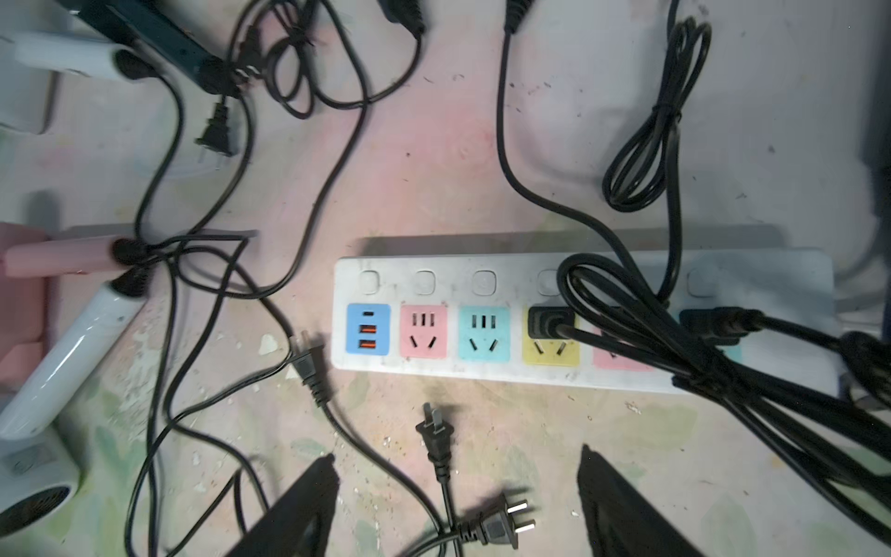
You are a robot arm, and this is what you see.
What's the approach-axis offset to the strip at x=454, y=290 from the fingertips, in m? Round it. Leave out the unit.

0.13

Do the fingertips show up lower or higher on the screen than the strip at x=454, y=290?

lower

